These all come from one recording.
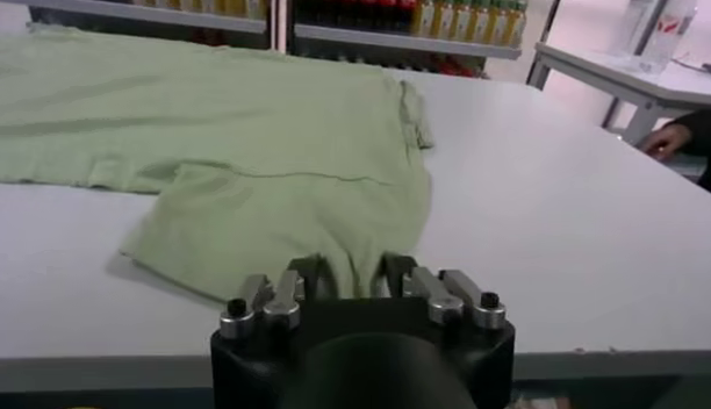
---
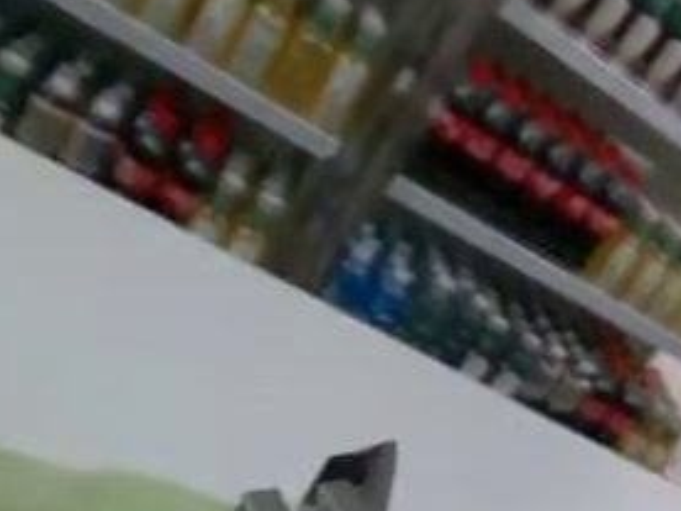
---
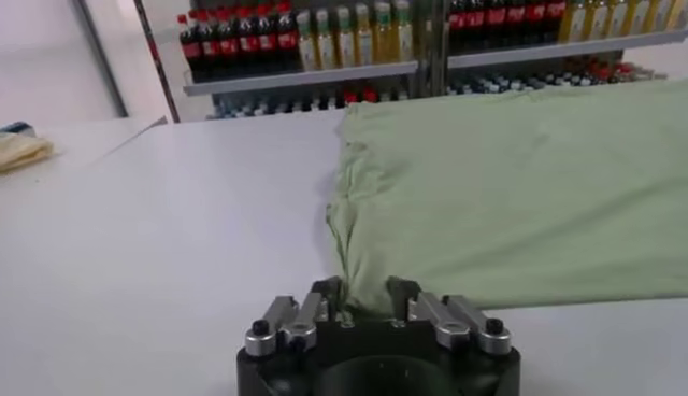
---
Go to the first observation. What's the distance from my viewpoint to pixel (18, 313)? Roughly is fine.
17cm

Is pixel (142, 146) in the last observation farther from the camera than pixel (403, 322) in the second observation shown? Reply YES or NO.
NO

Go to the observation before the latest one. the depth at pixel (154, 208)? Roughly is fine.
141cm

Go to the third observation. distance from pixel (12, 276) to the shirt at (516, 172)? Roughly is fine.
45cm

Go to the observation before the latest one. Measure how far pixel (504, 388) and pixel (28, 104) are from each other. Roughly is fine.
95cm

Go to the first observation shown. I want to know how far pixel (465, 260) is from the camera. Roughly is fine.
24cm

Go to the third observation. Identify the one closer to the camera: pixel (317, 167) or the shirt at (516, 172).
the shirt at (516, 172)

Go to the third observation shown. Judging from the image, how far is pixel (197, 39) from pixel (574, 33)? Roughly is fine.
139cm

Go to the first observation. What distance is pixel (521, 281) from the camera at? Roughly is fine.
23cm

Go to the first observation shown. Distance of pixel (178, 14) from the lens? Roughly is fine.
129cm

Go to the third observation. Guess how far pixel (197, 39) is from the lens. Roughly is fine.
129cm

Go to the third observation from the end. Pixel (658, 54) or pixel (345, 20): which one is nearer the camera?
pixel (658, 54)

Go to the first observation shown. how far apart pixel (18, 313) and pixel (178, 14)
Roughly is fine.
139cm

